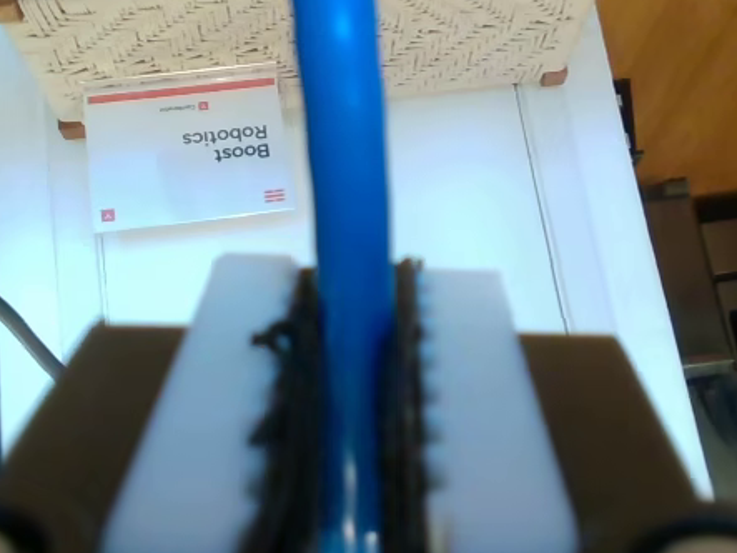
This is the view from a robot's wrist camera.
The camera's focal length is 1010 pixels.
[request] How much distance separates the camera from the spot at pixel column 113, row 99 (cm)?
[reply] 157.6
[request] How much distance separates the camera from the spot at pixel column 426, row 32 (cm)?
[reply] 151.7
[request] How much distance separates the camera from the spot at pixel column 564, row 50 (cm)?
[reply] 162.0
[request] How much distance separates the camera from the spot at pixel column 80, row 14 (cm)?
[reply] 138.4
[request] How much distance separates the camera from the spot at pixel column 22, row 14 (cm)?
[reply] 136.8
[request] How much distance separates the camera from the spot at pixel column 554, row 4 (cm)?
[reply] 149.3
